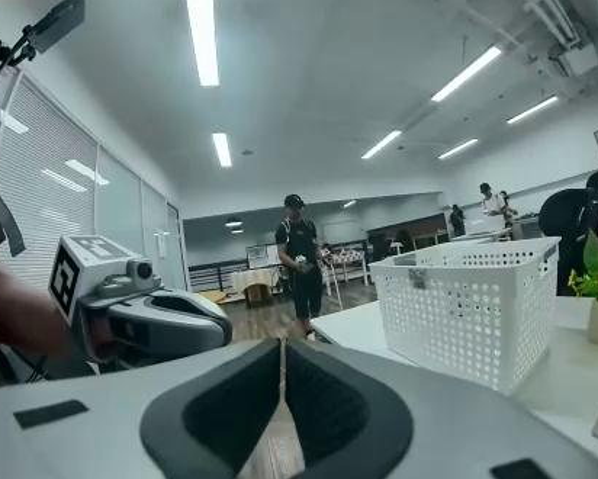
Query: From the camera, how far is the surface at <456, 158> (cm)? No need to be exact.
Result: The camera is 587 centimeters from the surface at <456, 158>.
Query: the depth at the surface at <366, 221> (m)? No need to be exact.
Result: Its depth is about 6.18 meters.
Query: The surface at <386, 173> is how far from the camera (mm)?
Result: About 5915 millimeters from the camera.
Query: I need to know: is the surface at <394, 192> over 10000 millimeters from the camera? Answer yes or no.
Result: No
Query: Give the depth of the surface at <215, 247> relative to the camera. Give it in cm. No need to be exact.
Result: Roughly 566 centimeters from the viewpoint.
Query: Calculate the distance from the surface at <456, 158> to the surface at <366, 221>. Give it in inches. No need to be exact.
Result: roughly 142 inches
